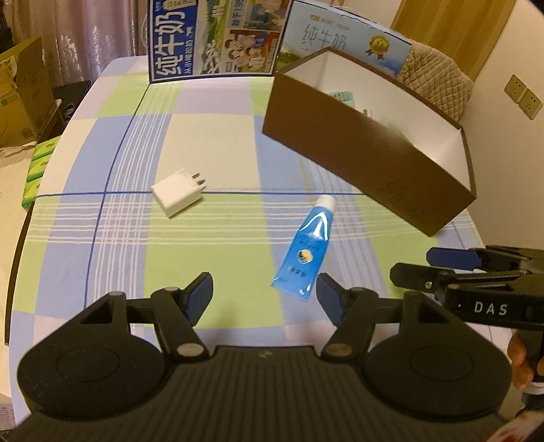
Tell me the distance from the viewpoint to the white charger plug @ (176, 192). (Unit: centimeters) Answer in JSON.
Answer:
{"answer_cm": 29}
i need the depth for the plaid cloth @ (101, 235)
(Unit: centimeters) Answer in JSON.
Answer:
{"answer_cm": 26}
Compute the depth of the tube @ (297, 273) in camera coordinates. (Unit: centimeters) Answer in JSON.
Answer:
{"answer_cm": 28}
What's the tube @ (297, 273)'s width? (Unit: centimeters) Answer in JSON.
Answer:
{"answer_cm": 4}
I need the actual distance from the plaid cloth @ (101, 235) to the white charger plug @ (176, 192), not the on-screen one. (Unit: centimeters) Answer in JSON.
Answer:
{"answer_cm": 11}
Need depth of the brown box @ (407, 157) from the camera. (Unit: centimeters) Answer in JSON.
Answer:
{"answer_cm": 29}
